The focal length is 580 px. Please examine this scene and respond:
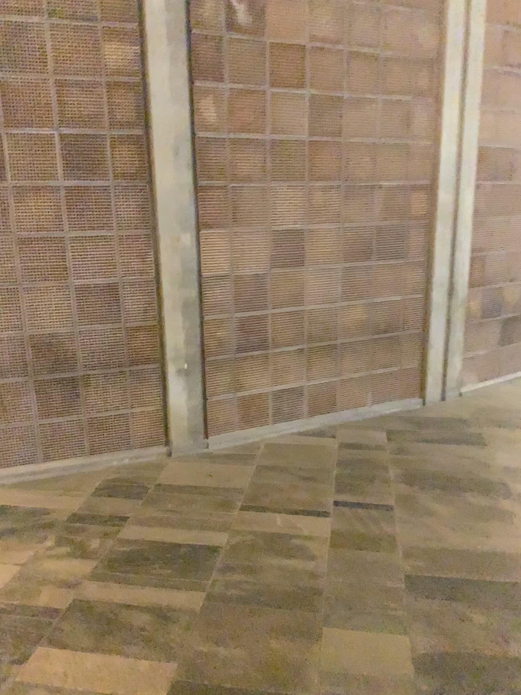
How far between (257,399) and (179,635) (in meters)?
1.80

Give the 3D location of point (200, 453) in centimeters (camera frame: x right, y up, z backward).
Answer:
(-35, -69, -348)

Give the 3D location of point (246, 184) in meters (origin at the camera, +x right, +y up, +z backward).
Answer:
(-0.07, 0.90, -3.33)

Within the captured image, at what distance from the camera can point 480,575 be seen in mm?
2293

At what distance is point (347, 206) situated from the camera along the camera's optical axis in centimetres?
364

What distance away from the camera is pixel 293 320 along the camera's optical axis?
12.0 feet

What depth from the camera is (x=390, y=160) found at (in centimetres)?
370

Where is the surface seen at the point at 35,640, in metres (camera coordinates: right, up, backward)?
(-0.77, -1.04, -1.99)

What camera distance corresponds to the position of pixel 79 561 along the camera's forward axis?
242 cm

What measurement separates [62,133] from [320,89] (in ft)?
4.92

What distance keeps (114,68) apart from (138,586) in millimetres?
2456

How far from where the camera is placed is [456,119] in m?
3.85

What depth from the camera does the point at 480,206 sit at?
4.18 metres

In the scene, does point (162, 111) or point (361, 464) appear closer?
point (162, 111)

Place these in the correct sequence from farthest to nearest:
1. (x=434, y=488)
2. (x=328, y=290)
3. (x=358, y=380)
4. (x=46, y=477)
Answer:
1. (x=358, y=380)
2. (x=328, y=290)
3. (x=46, y=477)
4. (x=434, y=488)

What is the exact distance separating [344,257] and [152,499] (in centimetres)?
190

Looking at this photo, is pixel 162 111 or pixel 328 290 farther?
pixel 328 290

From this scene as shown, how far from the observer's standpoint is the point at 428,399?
423 centimetres

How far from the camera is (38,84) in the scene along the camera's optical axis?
9.28ft

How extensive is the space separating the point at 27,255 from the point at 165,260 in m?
0.72

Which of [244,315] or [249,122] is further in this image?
[244,315]

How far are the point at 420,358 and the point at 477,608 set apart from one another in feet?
7.32

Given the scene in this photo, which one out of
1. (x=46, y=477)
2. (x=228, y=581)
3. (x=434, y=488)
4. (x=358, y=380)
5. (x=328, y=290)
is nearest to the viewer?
(x=228, y=581)
